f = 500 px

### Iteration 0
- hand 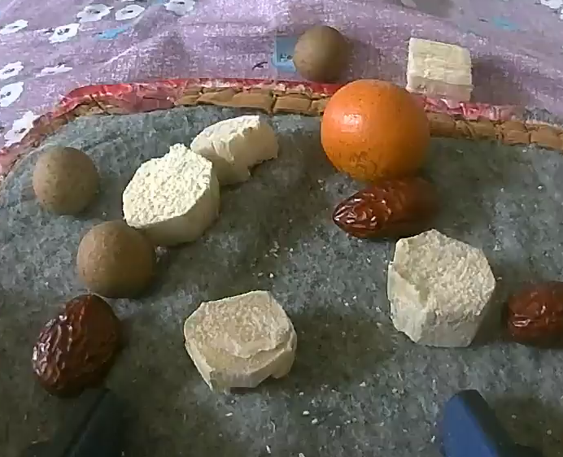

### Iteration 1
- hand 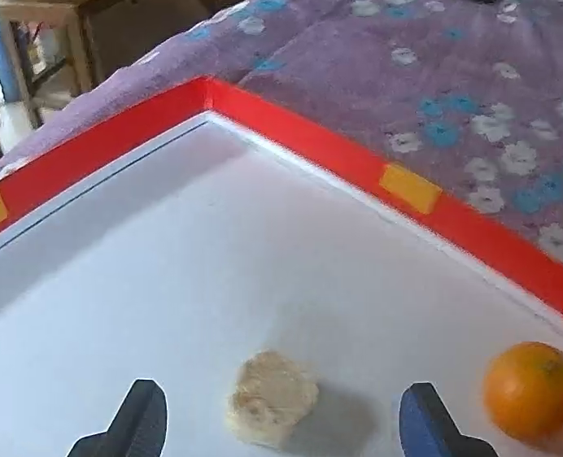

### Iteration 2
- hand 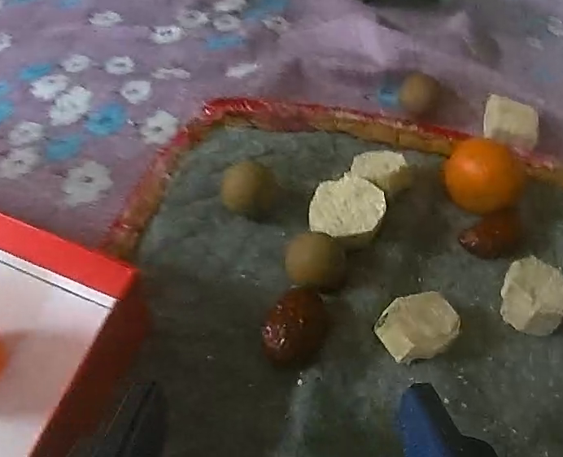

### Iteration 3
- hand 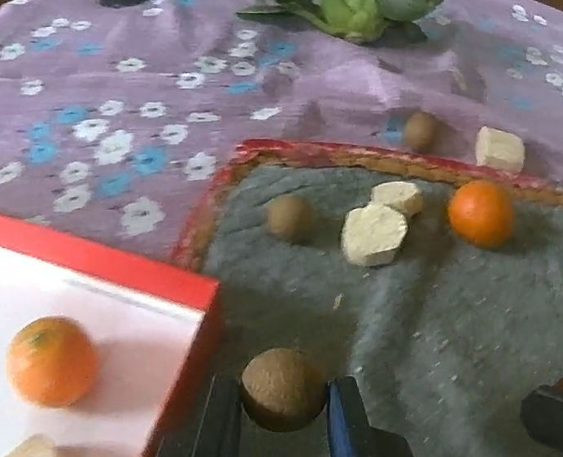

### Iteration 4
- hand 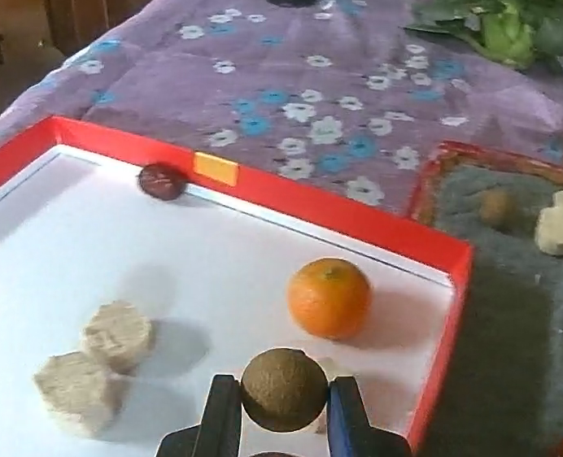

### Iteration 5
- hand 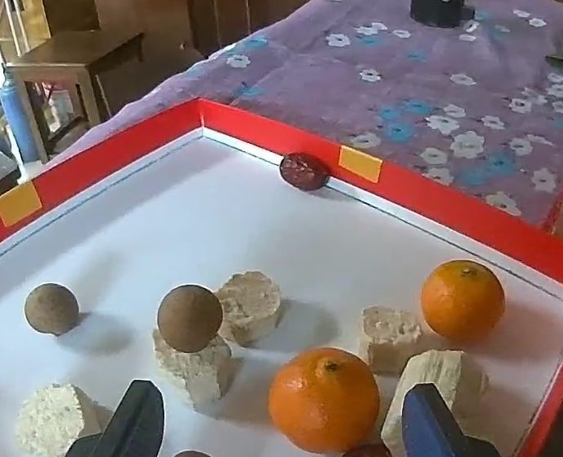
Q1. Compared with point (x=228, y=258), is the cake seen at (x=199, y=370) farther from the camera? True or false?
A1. false

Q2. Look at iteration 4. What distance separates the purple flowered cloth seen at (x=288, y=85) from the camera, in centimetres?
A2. 38.0 cm

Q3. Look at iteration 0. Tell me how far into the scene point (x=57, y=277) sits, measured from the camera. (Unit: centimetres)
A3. 14.4 cm

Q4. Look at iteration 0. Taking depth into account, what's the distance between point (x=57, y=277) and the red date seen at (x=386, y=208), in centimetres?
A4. 10.3 cm

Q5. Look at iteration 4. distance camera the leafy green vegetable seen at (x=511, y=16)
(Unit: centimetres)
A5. 41.1 cm

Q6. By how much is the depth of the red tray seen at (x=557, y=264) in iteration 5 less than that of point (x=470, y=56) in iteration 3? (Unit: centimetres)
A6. 23.2 cm

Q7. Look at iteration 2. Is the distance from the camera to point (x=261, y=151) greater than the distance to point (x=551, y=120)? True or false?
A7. false

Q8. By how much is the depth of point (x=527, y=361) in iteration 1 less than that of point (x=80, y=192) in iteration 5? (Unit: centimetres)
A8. 13.6 cm

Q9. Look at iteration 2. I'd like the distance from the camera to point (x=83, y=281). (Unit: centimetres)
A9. 16.3 cm

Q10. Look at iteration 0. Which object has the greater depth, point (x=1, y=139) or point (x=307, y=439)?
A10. point (x=1, y=139)

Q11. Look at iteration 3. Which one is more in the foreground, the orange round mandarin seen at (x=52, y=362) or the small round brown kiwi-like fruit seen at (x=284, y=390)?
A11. the small round brown kiwi-like fruit

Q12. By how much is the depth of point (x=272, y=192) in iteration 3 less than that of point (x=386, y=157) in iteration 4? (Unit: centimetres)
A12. 6.2 cm

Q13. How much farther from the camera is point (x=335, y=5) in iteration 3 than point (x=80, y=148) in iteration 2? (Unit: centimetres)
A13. 16.6 cm

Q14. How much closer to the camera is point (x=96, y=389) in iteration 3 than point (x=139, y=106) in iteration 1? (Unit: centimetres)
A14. 6.6 cm

